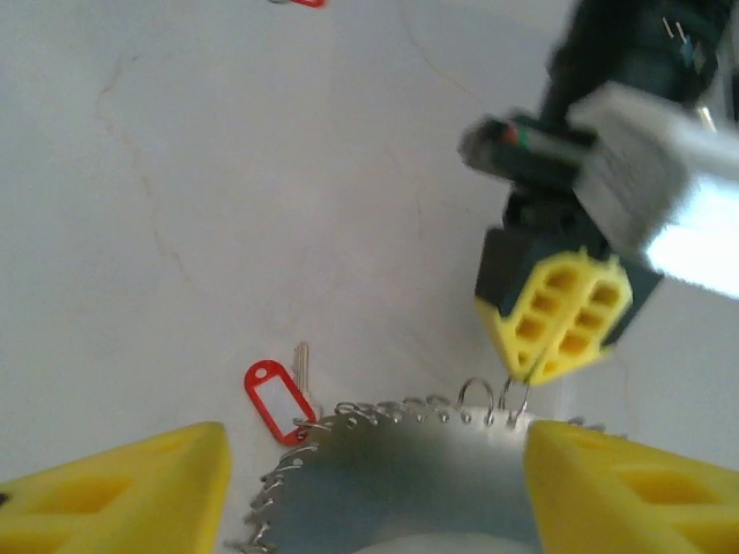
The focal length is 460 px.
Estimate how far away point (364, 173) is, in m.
0.318
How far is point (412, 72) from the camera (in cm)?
38.6
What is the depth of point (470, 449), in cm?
23.0
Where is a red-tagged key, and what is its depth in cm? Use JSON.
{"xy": [270, 387], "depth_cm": 23.2}
